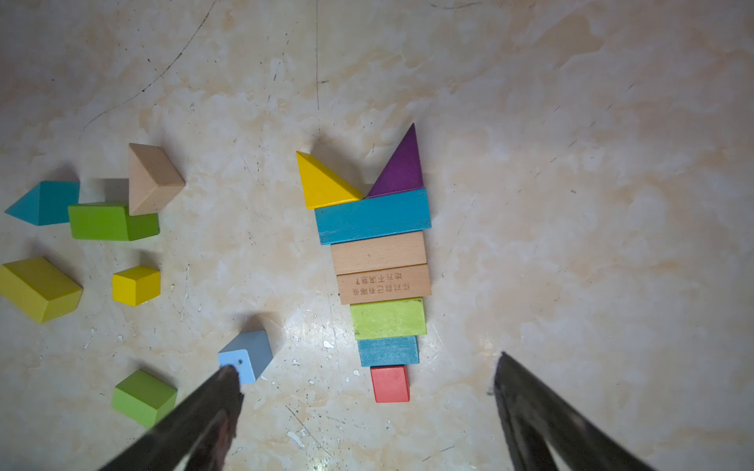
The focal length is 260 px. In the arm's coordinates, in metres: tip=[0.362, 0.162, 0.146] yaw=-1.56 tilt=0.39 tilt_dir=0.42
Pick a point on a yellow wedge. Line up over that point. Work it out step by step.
Yellow wedge: at (324, 183)
Where the gripper would land: (395, 278)
Error right in the picture ≈ -0.051 m
Error up in the picture ≈ 0.070 m
Picture right, in the arm's axes = (cos(yaw), sin(yaw)) = (cos(-1.56), sin(-1.56)) = (0.011, -1.000)
Picture up, in the arm's axes = (-sin(yaw), cos(yaw)) = (1.000, 0.011)
Move = error right × picture right + error up × picture up = -0.051 × (0.011, -1.000) + 0.070 × (1.000, 0.011) = (0.069, 0.052) m
Goal = tip + move = (0.362, 0.162) + (0.069, 0.052) = (0.431, 0.214) m
Distance to move = √(0.069² + 0.052²) = 0.086 m
Lined up already (within 0.02 m)? 0.086 ≥ 0.02, so no
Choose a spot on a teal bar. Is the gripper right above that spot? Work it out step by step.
Teal bar: at (374, 216)
Where the gripper would land: (395, 278)
Error right in the picture ≈ -0.017 m
Error up in the picture ≈ 0.046 m
Picture right, in the arm's axes = (cos(yaw), sin(yaw)) = (cos(-1.56), sin(-1.56)) = (0.011, -1.000)
Picture up, in the arm's axes = (-sin(yaw), cos(yaw)) = (1.000, 0.011)
Move = error right × picture right + error up × picture up = -0.017 × (0.011, -1.000) + 0.046 × (1.000, 0.011) = (0.046, 0.018) m
Goal = tip + move = (0.362, 0.162) + (0.046, 0.018) = (0.408, 0.180) m
Distance to move = √(0.046² + 0.018²) = 0.049 m
Lined up (within 0.02 m)? 0.049 ≥ 0.02, so no
